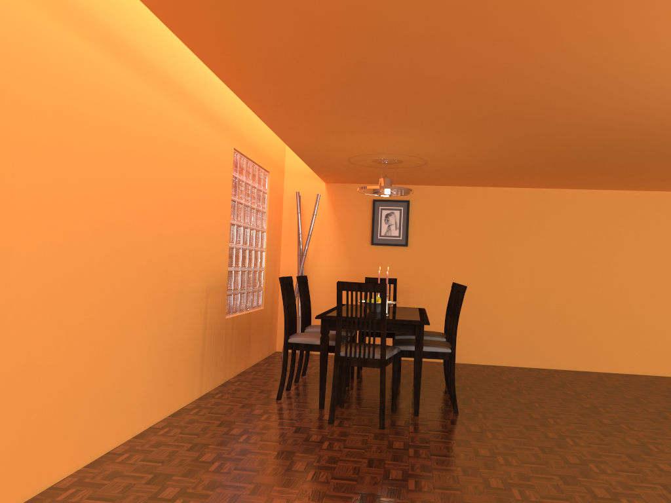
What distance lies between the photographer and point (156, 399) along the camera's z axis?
10.2 ft

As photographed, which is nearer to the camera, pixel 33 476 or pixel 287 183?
pixel 33 476

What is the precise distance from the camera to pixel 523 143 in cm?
368

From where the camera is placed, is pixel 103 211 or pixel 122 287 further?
pixel 122 287

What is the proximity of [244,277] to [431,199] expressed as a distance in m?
2.09

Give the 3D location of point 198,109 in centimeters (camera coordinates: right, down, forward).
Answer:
(-83, -87, 354)

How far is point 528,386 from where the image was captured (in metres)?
4.59

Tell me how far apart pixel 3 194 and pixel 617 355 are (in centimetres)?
526

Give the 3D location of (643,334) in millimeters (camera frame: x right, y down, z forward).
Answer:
(2860, 770, 5401)

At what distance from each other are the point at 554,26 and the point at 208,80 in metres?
2.35

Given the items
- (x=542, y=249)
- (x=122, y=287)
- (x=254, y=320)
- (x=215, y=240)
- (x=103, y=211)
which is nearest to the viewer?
(x=103, y=211)

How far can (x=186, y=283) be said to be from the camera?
345 cm

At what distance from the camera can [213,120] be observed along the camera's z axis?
3805 mm

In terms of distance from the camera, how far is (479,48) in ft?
7.09

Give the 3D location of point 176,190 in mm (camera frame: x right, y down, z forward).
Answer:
(-891, -344, 3258)

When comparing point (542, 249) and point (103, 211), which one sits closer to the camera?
point (103, 211)

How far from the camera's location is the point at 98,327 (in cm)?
250

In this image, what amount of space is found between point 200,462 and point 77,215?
1176 mm

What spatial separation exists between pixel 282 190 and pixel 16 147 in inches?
156

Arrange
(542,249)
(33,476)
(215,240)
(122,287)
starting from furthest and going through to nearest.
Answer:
(542,249)
(215,240)
(122,287)
(33,476)

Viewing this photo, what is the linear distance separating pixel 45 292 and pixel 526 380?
3.93 m

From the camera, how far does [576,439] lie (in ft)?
10.4

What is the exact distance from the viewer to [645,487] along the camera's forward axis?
2.47 meters
